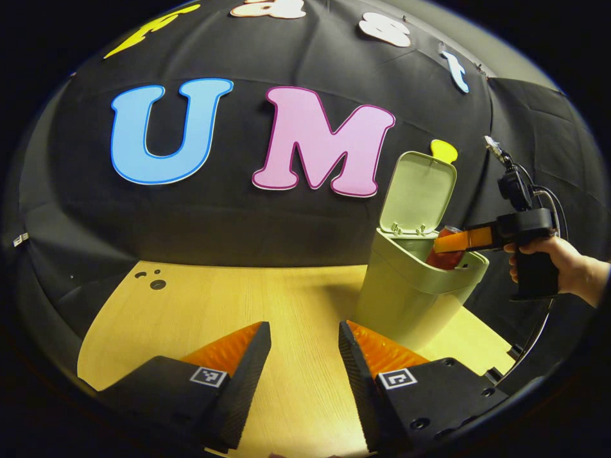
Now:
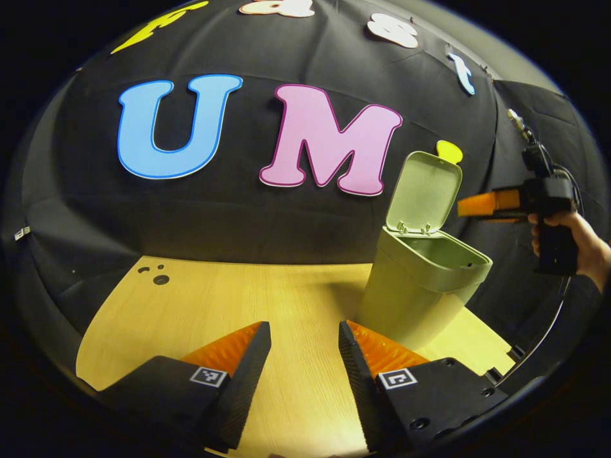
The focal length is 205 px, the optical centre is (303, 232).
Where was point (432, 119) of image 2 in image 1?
[425, 118]
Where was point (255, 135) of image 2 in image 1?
[247, 139]
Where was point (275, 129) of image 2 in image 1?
[266, 132]
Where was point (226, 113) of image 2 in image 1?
[218, 117]
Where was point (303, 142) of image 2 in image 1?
[295, 144]
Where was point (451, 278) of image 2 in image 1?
[446, 280]
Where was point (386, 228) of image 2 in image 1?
[379, 229]
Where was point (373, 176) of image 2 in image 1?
[367, 177]
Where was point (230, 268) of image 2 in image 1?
[226, 272]
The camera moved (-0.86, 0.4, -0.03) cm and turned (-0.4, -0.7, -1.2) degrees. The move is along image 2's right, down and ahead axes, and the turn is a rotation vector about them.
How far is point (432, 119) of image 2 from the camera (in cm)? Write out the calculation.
Same point in image 1: (425, 118)
Lens distortion: too large to triangulate
Estimated depth ~ 48.8 cm
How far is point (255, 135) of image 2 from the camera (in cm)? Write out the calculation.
Same point in image 1: (247, 139)
Lens distortion: too large to triangulate
Estimated depth ~ 41.6 cm
